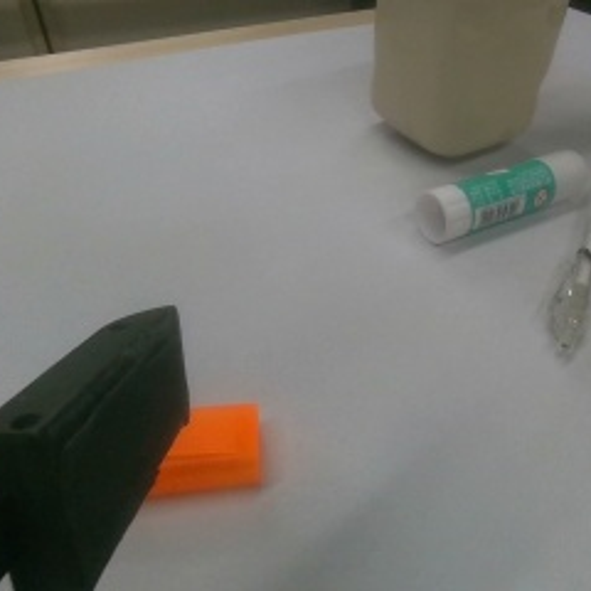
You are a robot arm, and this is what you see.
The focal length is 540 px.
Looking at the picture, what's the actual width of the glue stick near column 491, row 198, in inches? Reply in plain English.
A gripper closing on the glue stick near column 491, row 198 needs an opening of about 1 in.
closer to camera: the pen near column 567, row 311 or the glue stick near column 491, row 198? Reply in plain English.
Between the glue stick near column 491, row 198 and the pen near column 567, row 311, the nearer to the camera turns out to be the pen.
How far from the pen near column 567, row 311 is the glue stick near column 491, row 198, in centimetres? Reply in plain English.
Straight-line distance, the glue stick near column 491, row 198 to the pen near column 567, row 311: 7 cm.
